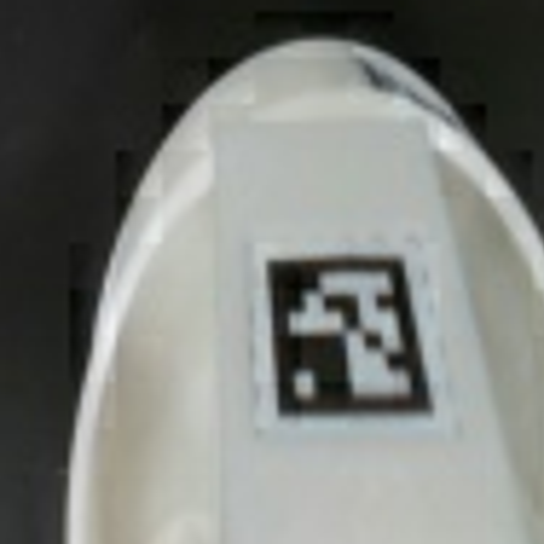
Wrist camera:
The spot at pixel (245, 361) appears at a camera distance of 12 cm.
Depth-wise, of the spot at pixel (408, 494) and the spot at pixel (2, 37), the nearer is the spot at pixel (408, 494).
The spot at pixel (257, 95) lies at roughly 17 cm from the camera.
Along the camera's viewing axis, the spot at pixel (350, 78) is 17 cm out.
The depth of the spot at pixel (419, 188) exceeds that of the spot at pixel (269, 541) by 4 cm.
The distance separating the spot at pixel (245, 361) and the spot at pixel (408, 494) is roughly 2 cm.
